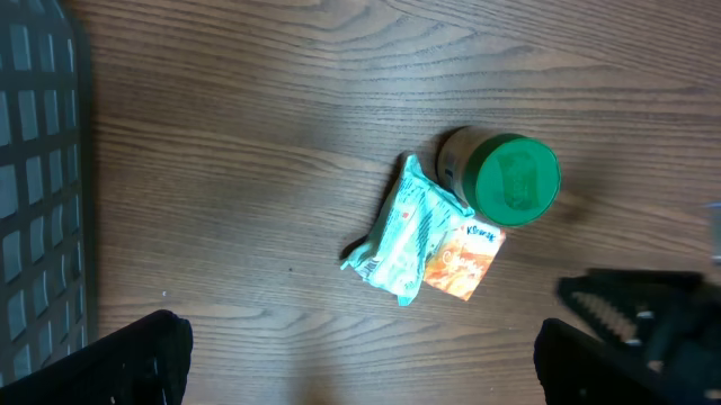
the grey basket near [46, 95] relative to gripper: Left: 7.2 inches; up: 1.4 inches; forward: 5.7 inches
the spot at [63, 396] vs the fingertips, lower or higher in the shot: Lower
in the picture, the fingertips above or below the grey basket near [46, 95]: Below
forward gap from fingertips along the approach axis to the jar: 6.6 inches
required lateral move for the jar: Right
